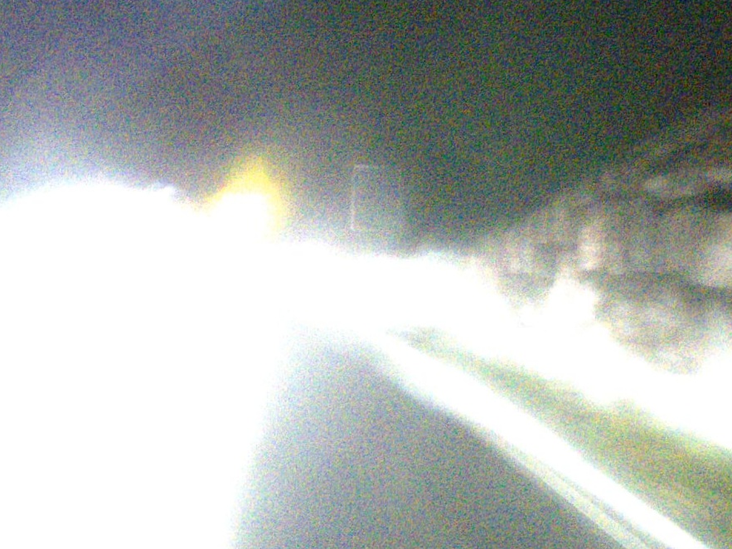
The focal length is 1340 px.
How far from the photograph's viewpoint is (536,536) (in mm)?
7385

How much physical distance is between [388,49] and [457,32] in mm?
21903

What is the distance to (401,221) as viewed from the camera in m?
43.5

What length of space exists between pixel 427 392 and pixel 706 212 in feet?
17.0

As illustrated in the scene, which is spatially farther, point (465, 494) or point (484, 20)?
point (484, 20)

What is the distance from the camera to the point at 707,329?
9990 millimetres

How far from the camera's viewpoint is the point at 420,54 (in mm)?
58549

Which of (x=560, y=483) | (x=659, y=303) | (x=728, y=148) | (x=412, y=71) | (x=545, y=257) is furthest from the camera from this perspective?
(x=412, y=71)

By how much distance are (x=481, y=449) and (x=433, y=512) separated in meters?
2.54

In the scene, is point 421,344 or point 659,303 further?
point 421,344

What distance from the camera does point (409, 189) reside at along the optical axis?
141 ft

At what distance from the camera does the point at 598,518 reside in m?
7.96

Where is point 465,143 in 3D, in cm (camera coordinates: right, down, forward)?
(289, -365, 3912)

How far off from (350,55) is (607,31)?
31.8 meters

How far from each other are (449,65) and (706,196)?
2734 centimetres

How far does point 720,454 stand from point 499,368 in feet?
22.2

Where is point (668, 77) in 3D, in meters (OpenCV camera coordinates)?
(5.44, -3.39, 24.27)

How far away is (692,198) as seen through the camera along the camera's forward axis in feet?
34.9

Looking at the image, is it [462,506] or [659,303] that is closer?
[462,506]

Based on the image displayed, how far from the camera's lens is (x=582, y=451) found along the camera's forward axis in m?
9.75

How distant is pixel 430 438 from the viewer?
11073 mm

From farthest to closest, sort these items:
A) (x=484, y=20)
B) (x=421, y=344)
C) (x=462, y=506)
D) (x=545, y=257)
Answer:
(x=484, y=20) > (x=421, y=344) > (x=545, y=257) > (x=462, y=506)

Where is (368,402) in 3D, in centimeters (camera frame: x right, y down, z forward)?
(2, 122, 1349)
